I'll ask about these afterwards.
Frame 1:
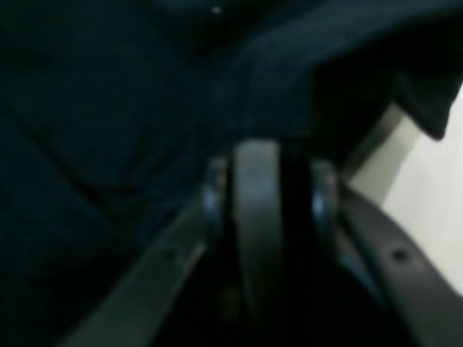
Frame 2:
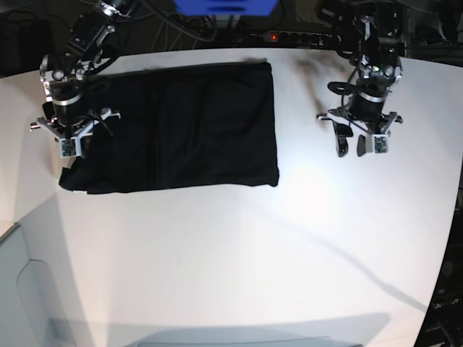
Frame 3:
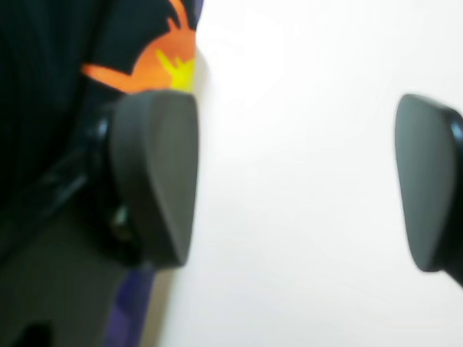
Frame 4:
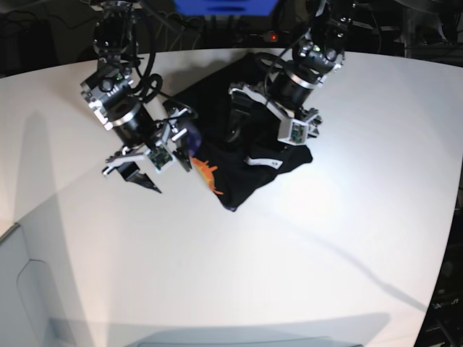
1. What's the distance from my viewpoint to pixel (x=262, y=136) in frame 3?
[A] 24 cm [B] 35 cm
[A] 24 cm
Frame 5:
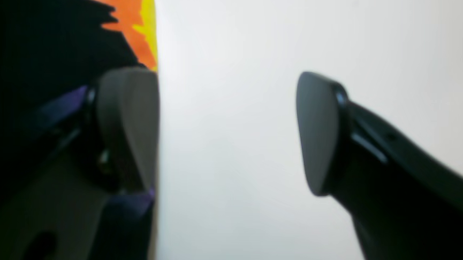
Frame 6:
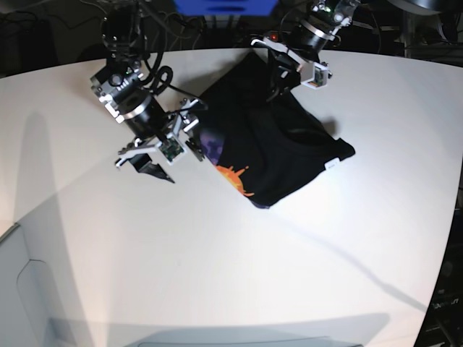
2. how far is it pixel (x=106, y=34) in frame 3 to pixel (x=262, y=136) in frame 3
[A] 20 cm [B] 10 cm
[B] 10 cm
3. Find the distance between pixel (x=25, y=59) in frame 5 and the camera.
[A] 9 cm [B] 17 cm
[B] 17 cm
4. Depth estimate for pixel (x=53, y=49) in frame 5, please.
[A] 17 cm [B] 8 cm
[A] 17 cm
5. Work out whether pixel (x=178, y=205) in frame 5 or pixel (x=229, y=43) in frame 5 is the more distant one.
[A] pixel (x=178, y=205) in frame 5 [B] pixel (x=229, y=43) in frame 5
[B] pixel (x=229, y=43) in frame 5
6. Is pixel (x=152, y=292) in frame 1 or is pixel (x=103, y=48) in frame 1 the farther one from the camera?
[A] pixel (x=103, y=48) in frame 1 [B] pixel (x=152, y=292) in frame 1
[A] pixel (x=103, y=48) in frame 1
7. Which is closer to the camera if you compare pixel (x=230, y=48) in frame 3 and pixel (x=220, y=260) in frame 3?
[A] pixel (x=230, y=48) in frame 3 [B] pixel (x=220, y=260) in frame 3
[B] pixel (x=220, y=260) in frame 3
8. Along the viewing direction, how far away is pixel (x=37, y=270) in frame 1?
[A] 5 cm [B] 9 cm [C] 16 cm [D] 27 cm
[C] 16 cm
